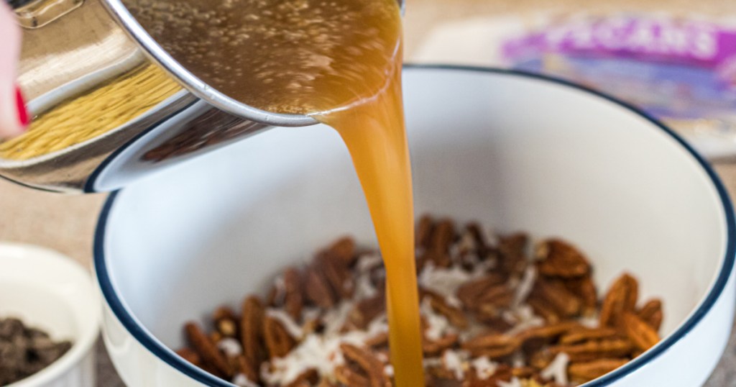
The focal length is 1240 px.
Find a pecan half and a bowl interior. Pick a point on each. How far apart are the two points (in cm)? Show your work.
Pecan half: pixel (594, 349), depth ≈ 41.1 cm
Bowl interior: pixel (456, 175), depth ≈ 47.1 cm
Gap in the image plane ≈ 7.2 cm
Depth gap = 47.1 − 41.1 = 6.0 cm
Distance = √(gap in the image plane² + depth gap²) = √(7.2² + 6.0²) = 9.4 cm
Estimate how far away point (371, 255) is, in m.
0.47
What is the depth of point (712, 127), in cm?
50.1
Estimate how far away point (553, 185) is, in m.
0.46
